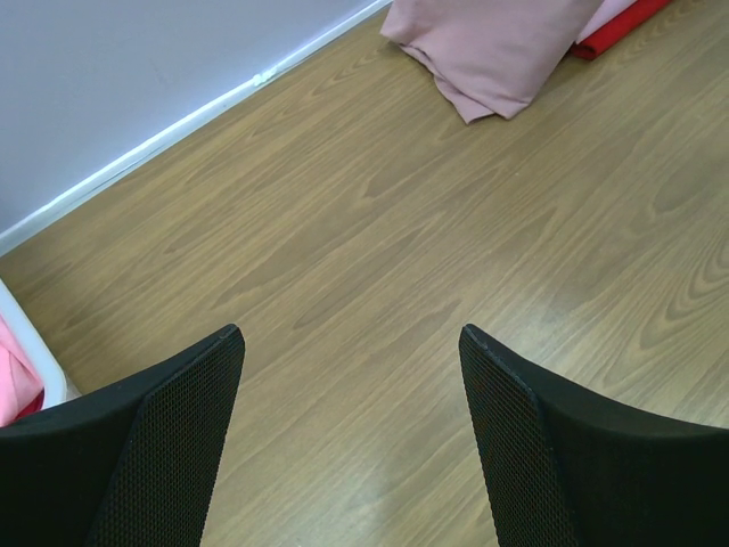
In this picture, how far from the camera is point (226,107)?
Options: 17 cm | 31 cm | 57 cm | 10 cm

57 cm

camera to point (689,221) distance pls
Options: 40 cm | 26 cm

40 cm

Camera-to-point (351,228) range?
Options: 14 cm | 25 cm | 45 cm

45 cm

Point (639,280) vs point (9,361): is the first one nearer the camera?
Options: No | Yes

No

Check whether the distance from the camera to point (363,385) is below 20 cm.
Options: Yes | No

No

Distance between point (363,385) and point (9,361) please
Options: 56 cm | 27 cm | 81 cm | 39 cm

27 cm

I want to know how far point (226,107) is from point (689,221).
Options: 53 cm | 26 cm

53 cm

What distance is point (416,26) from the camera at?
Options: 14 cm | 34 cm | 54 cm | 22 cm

54 cm

